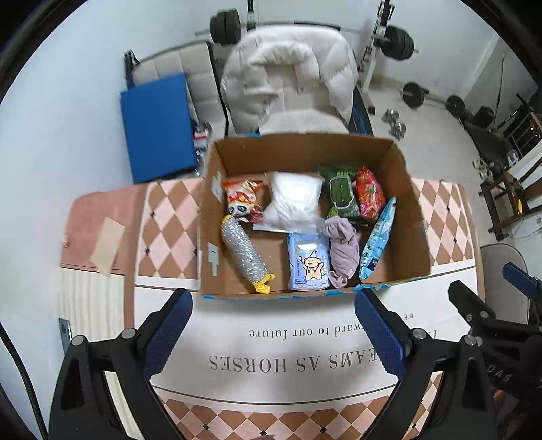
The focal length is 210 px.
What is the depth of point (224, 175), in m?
0.37
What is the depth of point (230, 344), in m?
0.31
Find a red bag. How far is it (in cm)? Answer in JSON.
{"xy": [370, 195], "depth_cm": 32.2}
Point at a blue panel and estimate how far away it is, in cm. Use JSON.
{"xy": [158, 129], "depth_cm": 64.2}
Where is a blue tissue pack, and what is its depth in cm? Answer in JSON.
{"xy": [308, 262], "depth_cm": 32.1}
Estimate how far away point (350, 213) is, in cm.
32.7
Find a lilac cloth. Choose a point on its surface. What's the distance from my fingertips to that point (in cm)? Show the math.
Where the fingertips would meet: pixel (272, 283), depth: about 13.1 cm
Lilac cloth: pixel (342, 249), depth: about 30.1 cm
Forward = object depth - fingertip depth = 30.1 - 13.1 = 17.0 cm
Right of the fingertips: about 10.5 cm
Down from the fingertips: about -0.5 cm
Straight-line distance = sqrt(forward^2 + right^2 + down^2) = sqrt(17.0^2 + 10.5^2 + (-0.5)^2) = 20.0 cm
